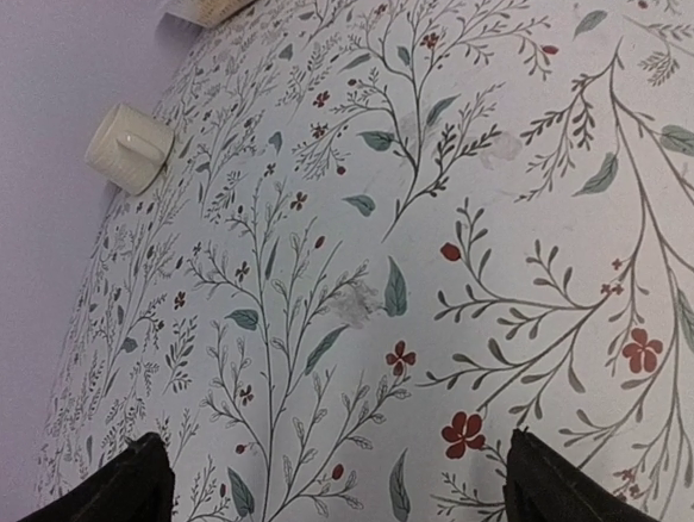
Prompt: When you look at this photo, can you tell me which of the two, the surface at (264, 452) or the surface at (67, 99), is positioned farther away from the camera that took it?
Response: the surface at (67, 99)

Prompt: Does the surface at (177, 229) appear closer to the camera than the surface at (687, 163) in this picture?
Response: no

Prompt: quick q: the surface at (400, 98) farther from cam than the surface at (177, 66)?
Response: no

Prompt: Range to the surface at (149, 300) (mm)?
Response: around 347mm

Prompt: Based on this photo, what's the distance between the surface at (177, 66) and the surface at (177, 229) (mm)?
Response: around 445mm

